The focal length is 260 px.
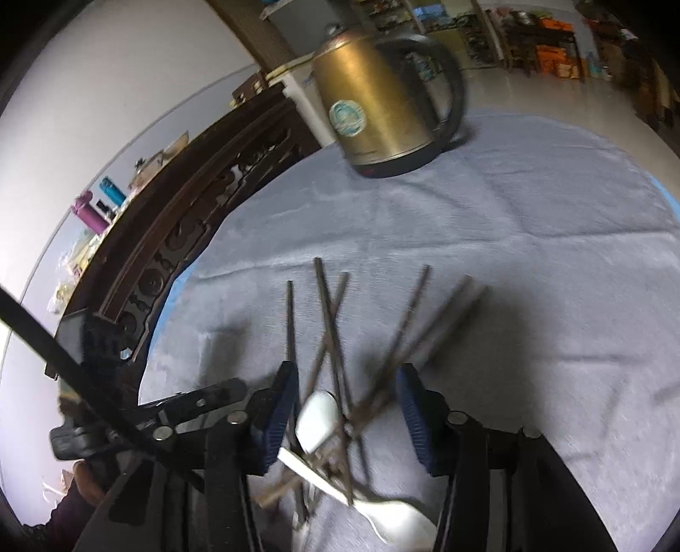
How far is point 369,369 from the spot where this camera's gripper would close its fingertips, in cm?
5.6

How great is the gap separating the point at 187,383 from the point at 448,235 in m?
0.334

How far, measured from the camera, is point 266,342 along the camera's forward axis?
0.243 m

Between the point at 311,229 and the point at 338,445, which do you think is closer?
the point at 338,445

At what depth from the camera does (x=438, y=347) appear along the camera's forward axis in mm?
166

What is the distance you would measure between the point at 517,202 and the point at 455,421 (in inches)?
8.60

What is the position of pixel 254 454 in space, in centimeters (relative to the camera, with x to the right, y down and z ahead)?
(-3.1, 5.3, 7.4)

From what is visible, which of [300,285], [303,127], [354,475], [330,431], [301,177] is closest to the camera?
[354,475]

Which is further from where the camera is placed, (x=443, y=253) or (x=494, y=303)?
(x=443, y=253)

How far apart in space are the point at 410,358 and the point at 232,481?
140mm

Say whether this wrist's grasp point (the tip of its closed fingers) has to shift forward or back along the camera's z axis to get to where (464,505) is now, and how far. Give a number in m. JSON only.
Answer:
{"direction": "back", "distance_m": 0.088}

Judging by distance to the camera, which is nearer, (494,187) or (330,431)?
(330,431)

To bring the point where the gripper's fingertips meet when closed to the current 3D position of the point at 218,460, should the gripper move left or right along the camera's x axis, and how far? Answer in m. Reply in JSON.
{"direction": "left", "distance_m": 0.039}

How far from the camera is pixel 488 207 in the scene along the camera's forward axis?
0.678 feet

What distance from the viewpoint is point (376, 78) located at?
0.231 m

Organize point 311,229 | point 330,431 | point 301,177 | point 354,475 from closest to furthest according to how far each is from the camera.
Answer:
point 354,475 → point 330,431 → point 311,229 → point 301,177

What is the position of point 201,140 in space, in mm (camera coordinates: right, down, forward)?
(-334, -371, 457)

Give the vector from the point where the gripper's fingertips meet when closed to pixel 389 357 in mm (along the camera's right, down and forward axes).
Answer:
(30, 4, 49)

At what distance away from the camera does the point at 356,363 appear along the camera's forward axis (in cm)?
18.8

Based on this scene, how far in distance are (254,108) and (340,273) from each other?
0.651 meters

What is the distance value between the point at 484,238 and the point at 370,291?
108 mm

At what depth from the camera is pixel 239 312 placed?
0.291 metres

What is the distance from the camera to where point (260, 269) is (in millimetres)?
318

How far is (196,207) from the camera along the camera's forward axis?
488 mm

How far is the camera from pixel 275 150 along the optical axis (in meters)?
0.656

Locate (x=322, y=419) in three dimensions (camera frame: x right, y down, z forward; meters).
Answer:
(-0.015, 0.084, 0.169)

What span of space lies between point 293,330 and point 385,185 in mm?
206
